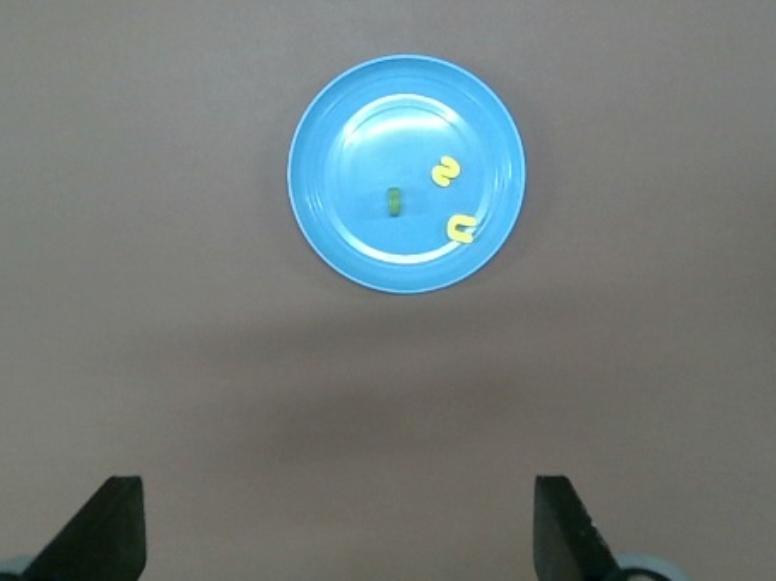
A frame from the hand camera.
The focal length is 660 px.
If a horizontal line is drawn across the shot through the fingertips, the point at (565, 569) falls below it.
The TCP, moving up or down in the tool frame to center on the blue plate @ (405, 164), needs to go 9.1 centimetres up.
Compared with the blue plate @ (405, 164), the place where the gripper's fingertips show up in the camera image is lower.
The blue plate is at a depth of 57.1 centimetres.
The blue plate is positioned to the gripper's right.
